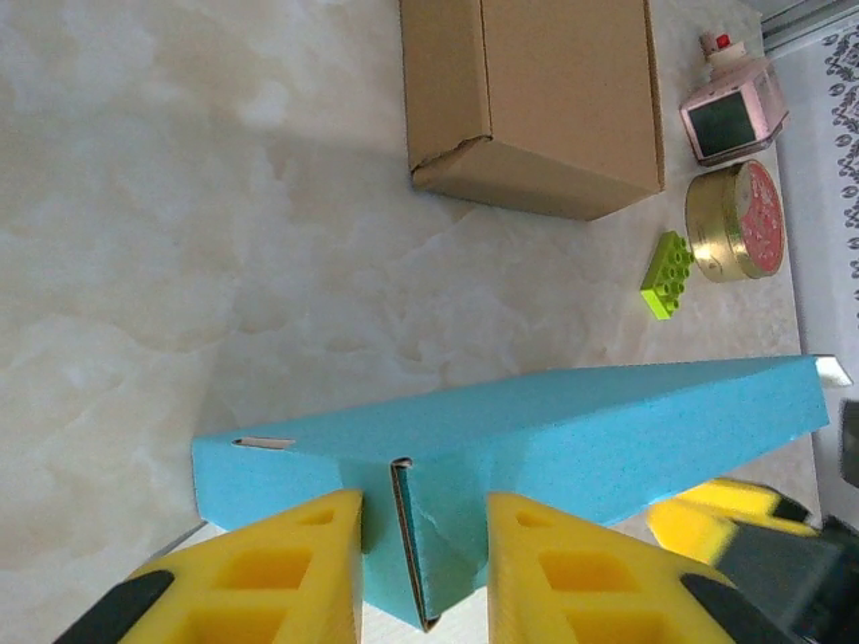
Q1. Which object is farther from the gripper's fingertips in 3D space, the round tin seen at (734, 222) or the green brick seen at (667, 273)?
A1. The round tin.

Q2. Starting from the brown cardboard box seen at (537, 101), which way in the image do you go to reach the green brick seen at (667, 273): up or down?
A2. Down.

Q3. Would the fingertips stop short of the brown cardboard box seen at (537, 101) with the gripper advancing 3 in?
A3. Yes.

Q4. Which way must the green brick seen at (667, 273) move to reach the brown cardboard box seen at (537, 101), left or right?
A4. Left.

